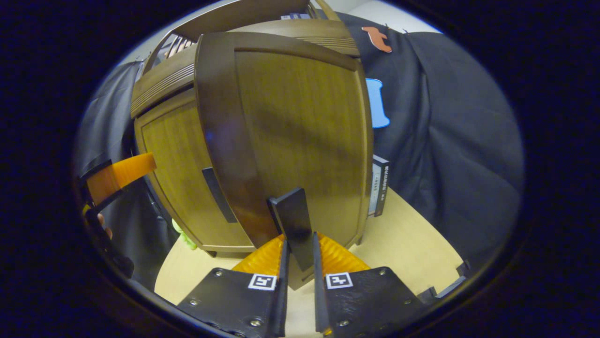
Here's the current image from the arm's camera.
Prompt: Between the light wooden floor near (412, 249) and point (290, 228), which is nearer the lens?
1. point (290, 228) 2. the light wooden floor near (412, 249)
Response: 1

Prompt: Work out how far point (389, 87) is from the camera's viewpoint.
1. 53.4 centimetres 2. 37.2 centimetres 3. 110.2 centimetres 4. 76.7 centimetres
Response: 1

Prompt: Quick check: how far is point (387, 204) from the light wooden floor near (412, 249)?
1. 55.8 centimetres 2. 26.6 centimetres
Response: 2

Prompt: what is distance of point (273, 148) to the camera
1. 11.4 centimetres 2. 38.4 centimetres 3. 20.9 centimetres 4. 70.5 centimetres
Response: 1

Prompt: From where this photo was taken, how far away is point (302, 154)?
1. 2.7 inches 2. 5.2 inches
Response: 2

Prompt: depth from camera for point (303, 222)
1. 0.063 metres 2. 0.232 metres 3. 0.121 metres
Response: 3

